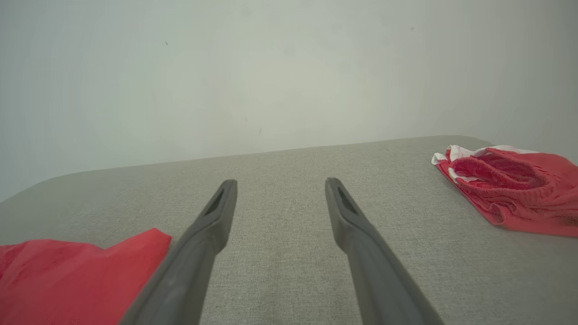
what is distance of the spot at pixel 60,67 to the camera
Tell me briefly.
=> The spot at pixel 60,67 has a depth from the camera of 574 millimetres.
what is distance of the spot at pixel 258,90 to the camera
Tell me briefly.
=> The spot at pixel 258,90 has a depth from the camera of 580 millimetres.
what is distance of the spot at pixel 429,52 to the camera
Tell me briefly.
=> The spot at pixel 429,52 has a depth from the camera of 515 millimetres.
